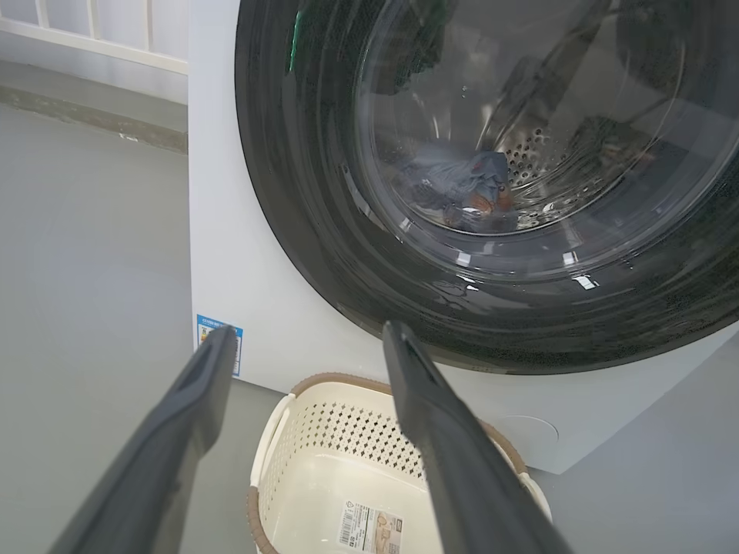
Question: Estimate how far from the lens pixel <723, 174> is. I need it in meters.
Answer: around 0.292 m

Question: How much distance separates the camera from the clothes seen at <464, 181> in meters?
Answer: around 0.407 m

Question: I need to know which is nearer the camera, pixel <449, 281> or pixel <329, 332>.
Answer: pixel <449, 281>

